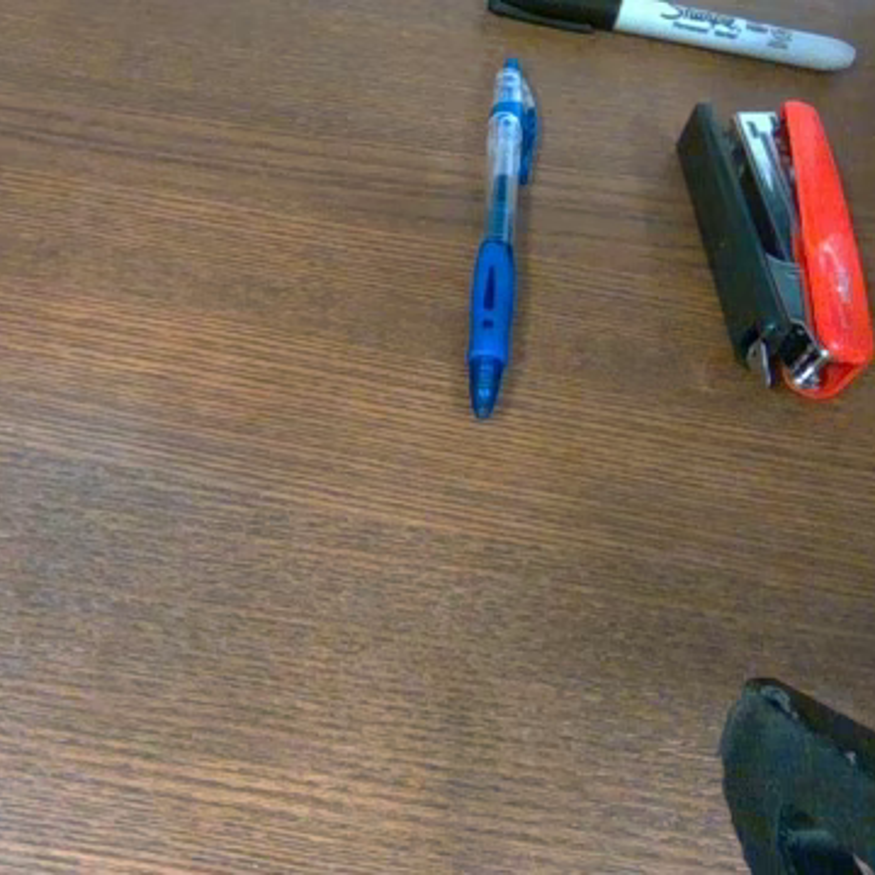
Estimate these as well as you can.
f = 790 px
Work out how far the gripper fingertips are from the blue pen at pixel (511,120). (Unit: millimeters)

~218 mm

